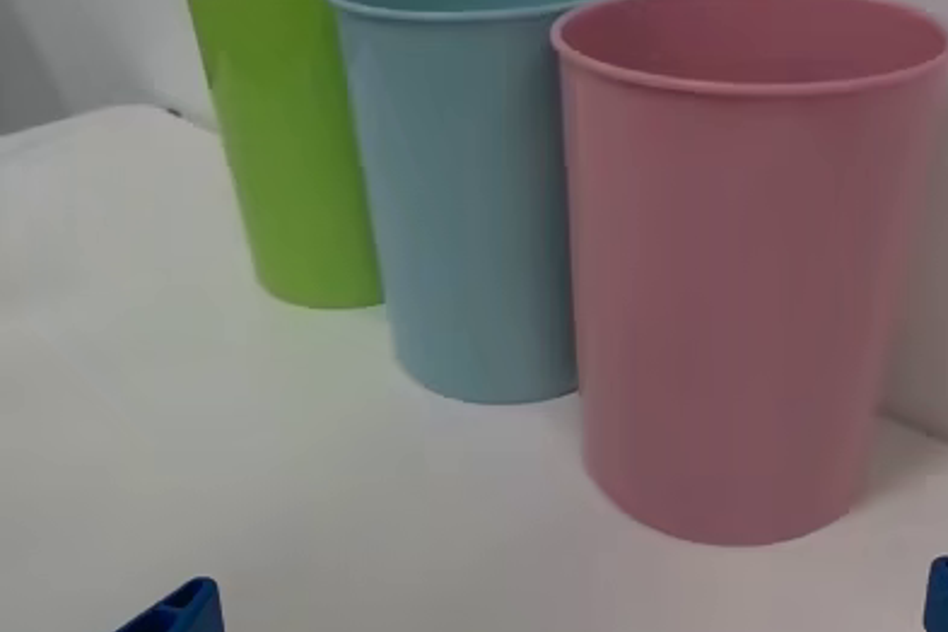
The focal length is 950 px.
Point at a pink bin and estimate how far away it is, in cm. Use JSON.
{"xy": [753, 261], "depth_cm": 36.7}
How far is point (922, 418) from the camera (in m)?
0.517
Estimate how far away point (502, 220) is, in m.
0.479
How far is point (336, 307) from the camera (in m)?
0.643
